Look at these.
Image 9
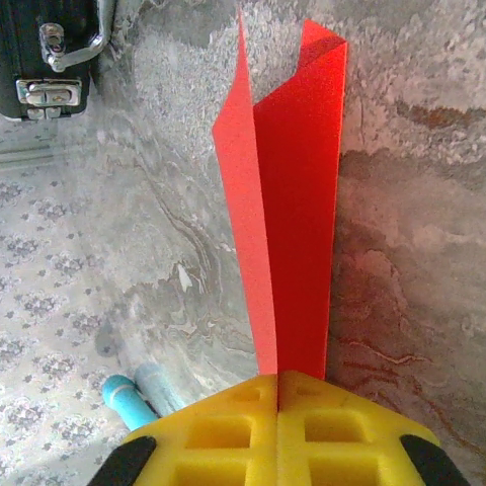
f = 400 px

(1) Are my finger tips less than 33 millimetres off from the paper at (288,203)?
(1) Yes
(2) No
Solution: 2
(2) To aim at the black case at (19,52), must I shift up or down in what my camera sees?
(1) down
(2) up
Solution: 2
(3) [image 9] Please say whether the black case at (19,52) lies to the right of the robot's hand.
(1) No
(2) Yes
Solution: 1
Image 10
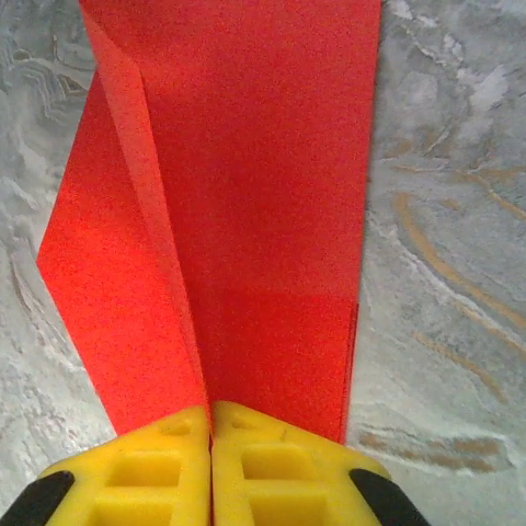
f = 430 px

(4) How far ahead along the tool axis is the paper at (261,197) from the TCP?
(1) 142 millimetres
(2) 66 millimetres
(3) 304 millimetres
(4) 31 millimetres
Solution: 4
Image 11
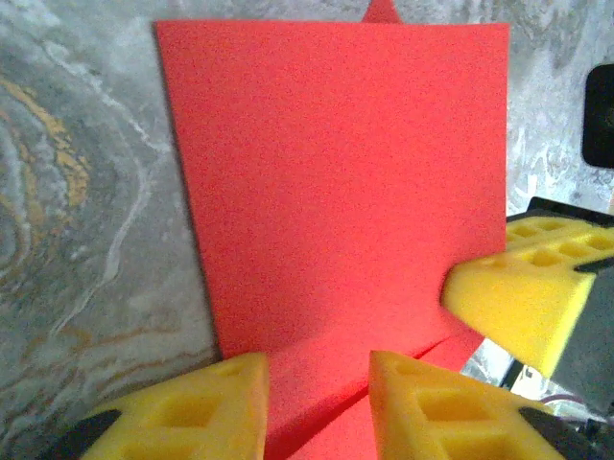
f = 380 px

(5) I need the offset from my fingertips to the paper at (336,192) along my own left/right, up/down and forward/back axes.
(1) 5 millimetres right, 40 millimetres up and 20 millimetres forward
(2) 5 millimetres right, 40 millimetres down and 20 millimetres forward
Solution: 1
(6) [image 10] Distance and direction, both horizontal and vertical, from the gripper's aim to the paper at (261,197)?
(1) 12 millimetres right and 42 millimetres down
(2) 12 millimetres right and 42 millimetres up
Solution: 2
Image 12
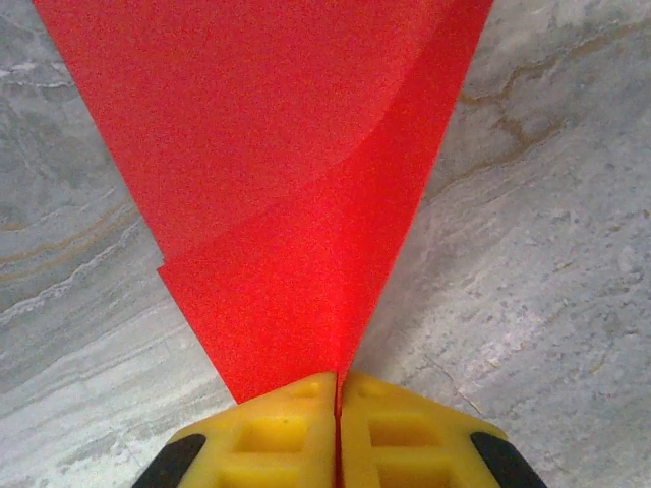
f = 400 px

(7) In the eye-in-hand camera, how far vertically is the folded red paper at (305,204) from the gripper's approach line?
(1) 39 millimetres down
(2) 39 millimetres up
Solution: 2
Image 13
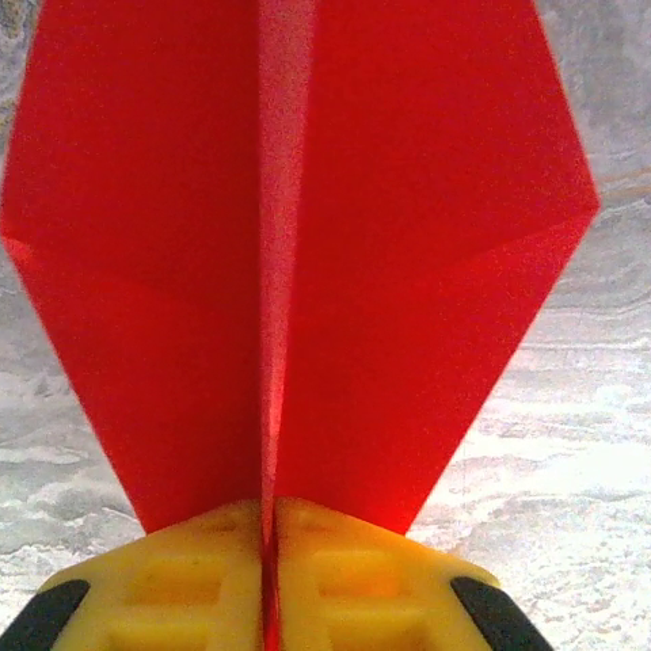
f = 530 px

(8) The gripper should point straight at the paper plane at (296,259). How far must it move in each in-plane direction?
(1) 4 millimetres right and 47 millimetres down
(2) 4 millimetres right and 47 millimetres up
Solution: 2
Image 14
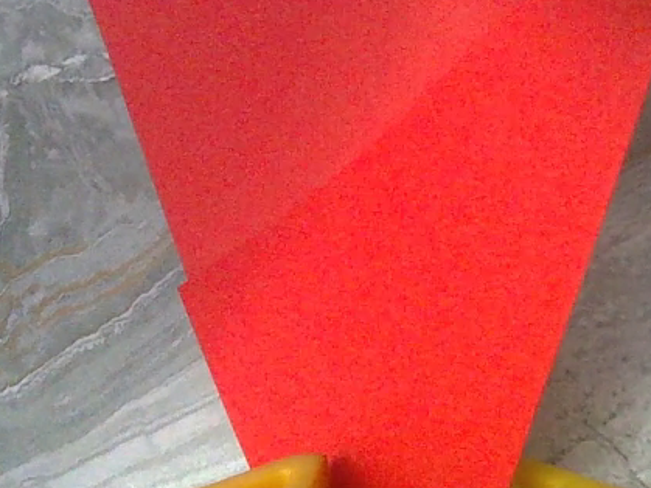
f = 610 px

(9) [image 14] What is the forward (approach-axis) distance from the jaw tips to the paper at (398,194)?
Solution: 17 millimetres
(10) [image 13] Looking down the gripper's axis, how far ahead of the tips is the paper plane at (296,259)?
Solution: 7 millimetres
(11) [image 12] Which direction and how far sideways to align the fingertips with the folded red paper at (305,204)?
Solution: 7 millimetres left
